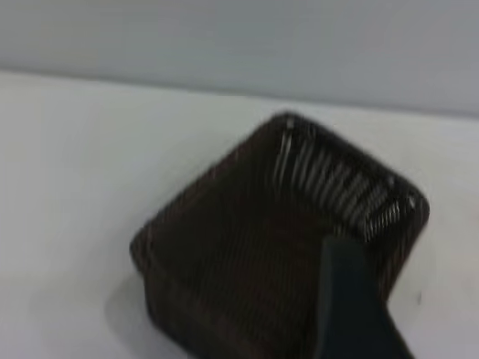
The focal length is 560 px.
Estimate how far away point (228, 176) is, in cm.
56.0
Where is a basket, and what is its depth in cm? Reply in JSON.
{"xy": [226, 240], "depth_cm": 59.8}
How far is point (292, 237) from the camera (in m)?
0.62
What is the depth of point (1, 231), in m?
0.55
